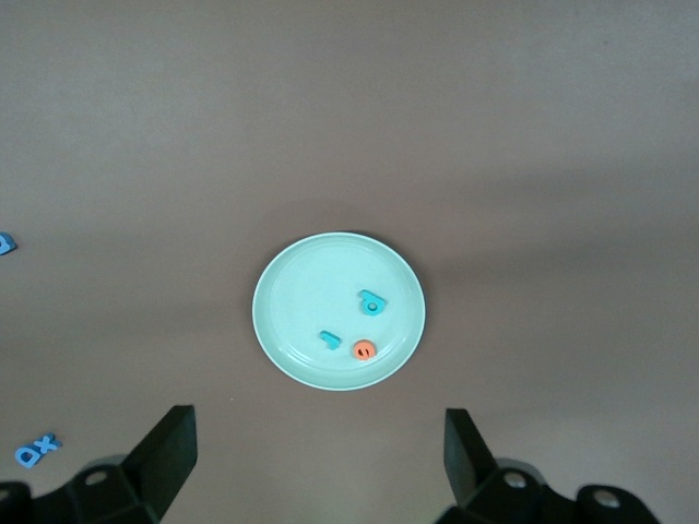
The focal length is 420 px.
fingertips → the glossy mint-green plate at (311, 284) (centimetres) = 33.6
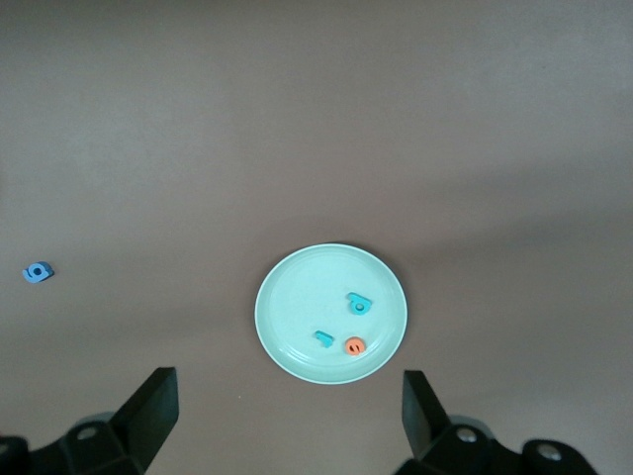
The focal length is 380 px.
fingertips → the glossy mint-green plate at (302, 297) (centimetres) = 35.2
